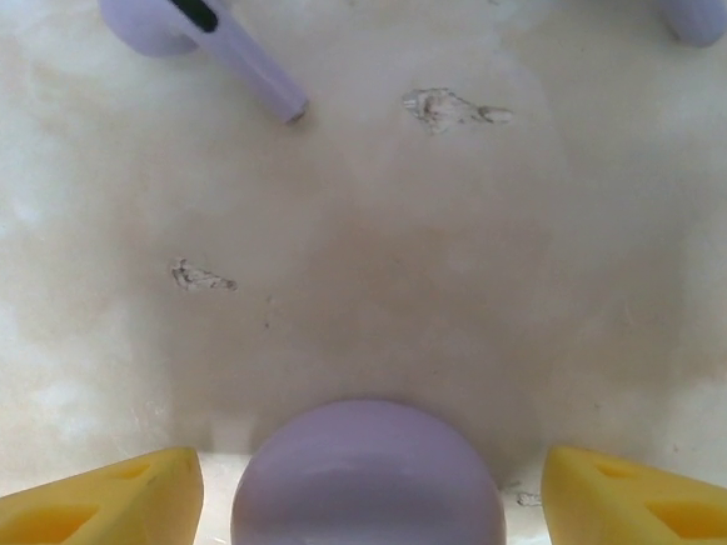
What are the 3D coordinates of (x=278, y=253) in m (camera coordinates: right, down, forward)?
(-0.015, -0.003, 0.087)

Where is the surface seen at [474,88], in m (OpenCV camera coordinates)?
(0.017, -0.029, 0.077)

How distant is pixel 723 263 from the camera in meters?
0.080

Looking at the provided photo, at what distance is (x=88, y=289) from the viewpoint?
92mm

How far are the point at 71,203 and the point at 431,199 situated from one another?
0.207 ft

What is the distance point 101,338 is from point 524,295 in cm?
7.9

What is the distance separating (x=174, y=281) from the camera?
0.090 meters

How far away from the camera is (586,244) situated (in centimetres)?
8.2

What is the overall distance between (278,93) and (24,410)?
0.274 ft

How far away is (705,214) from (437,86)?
4.8 cm

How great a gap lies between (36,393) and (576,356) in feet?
0.347

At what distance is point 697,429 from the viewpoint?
8.9cm

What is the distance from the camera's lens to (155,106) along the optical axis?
0.082 m

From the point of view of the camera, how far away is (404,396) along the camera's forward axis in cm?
9.2

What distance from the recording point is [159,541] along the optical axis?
0.077m

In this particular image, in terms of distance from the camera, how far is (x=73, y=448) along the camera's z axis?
0.102m

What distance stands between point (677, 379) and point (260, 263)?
0.078 metres

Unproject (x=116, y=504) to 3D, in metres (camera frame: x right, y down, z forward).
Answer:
(-0.035, 0.033, 0.069)
